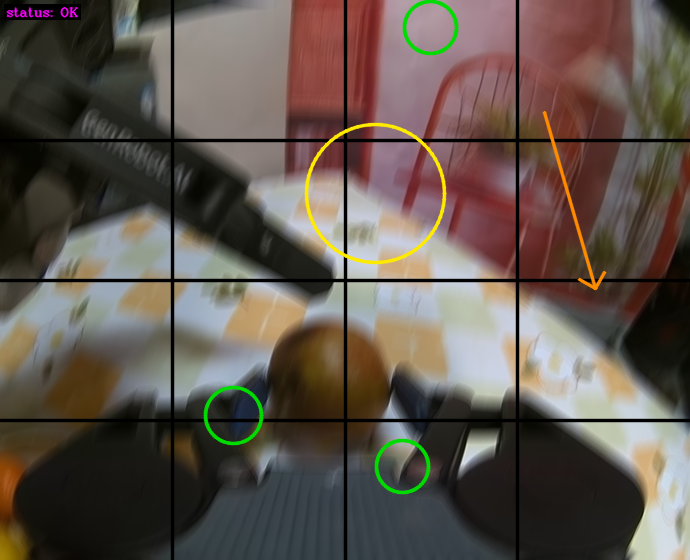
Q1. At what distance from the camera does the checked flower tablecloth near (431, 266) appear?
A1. 324 millimeters

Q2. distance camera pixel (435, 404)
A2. 100 millimeters

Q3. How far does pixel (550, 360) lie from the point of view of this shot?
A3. 227 millimeters

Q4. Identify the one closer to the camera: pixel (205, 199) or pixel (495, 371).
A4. Pixel (205, 199)

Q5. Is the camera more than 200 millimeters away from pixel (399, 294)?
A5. Yes

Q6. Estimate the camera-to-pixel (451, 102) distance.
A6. 579 millimeters

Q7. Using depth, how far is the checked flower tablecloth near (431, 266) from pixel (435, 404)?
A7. 245 millimeters

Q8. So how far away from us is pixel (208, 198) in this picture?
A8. 81 millimeters

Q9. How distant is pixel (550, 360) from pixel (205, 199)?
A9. 278 millimeters

